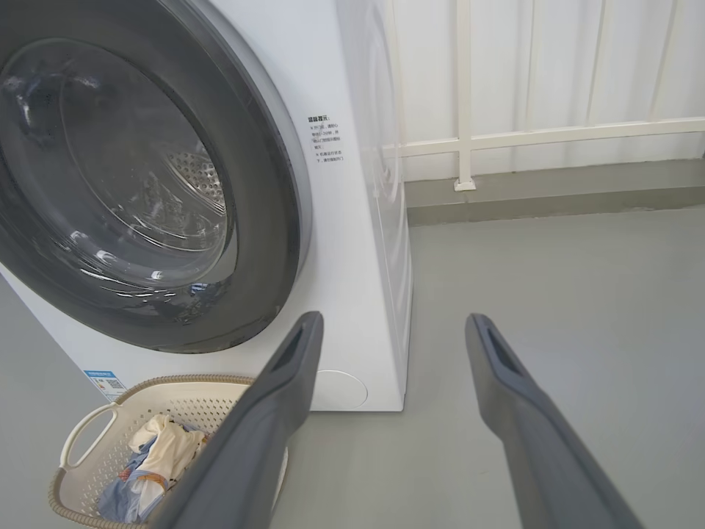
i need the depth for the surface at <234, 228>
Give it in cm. Along the camera's viewing axis, the surface at <234, 228> is 40.8 centimeters out.
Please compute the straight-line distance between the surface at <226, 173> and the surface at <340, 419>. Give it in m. The real-world distance between the surface at <226, 173> and the surface at <340, 419> is approximately 0.445 meters.
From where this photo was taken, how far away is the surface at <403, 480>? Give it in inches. From the lens, the surface at <403, 480> is about 20.2 inches away.
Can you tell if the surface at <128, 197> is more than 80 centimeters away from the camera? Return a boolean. false
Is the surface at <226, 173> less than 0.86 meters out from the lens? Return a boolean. true
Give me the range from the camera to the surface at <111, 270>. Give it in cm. From the viewpoint of this photo, the surface at <111, 270> is 51.4 centimeters away.
